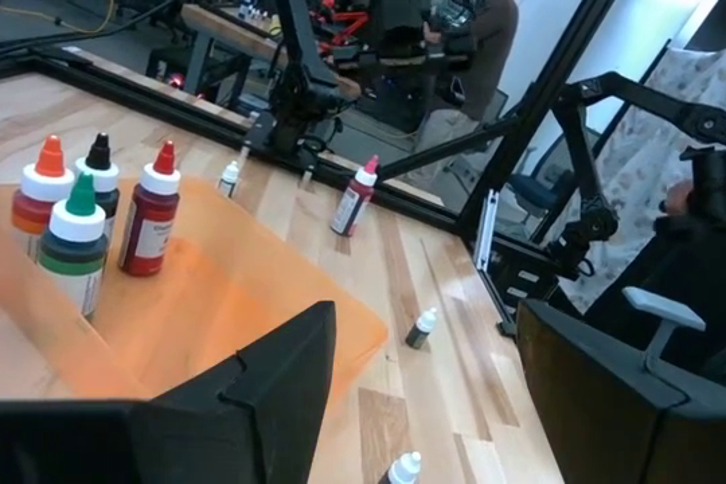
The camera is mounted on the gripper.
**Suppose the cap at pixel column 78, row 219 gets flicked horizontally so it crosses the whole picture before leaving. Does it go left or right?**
Right

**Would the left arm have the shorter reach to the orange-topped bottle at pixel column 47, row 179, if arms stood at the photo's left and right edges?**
Yes

